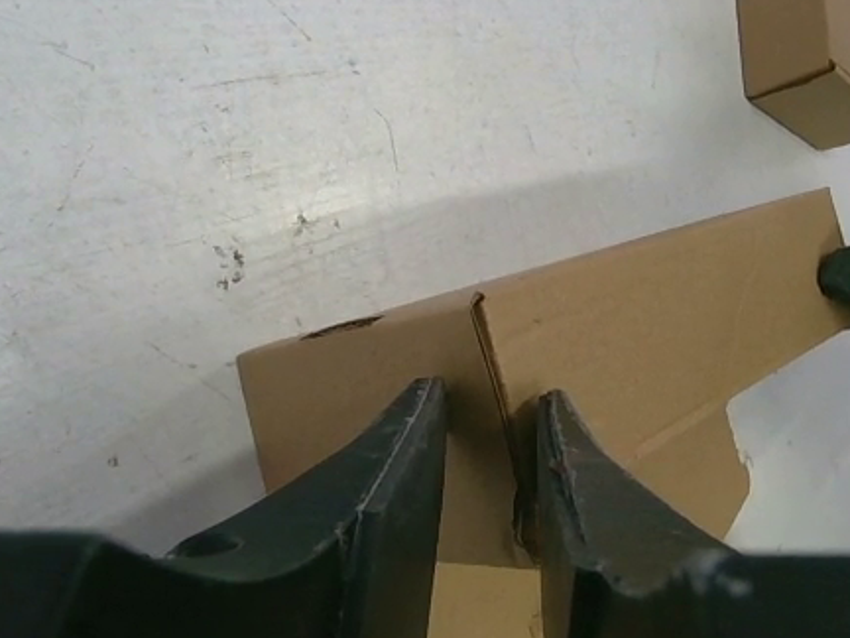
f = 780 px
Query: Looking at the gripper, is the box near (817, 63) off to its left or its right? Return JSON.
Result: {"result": "right"}
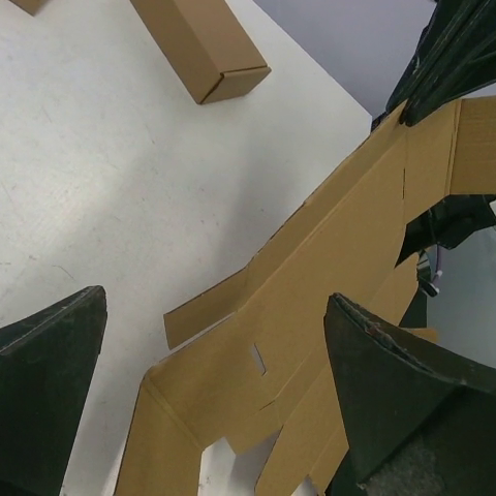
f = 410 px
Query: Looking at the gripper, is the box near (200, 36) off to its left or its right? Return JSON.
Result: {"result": "left"}
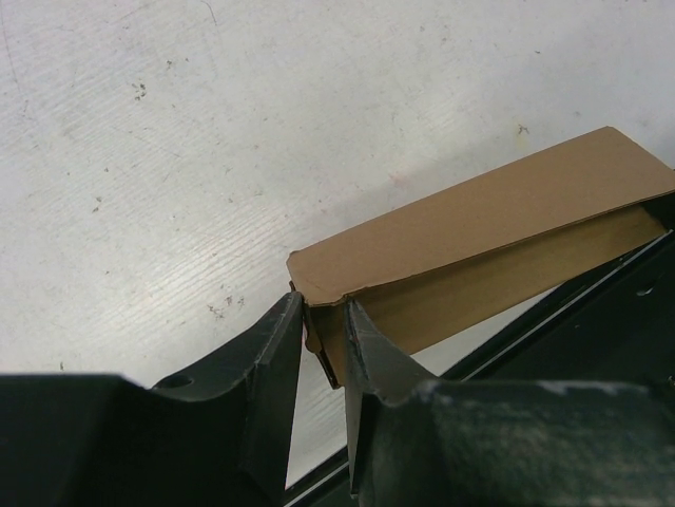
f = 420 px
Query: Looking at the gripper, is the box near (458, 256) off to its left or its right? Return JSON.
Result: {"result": "right"}
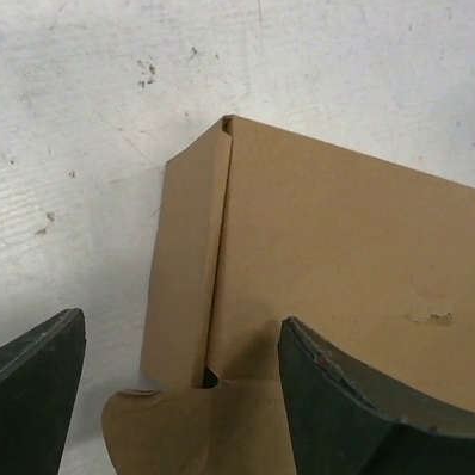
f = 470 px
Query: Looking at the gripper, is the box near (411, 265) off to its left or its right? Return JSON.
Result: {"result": "right"}
